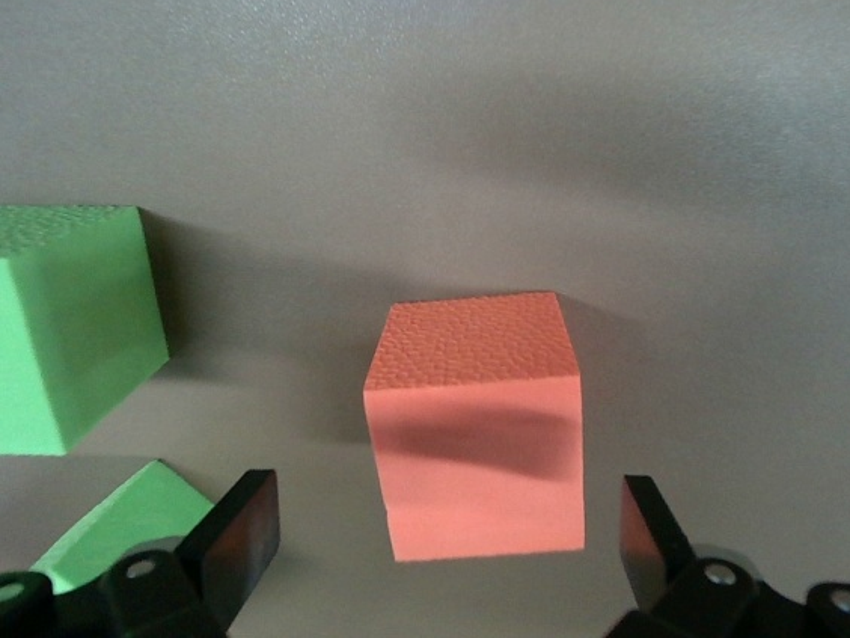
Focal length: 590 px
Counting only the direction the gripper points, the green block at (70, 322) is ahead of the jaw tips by 8 mm.
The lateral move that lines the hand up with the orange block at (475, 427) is 7 mm right.
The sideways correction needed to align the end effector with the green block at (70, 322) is 111 mm left.
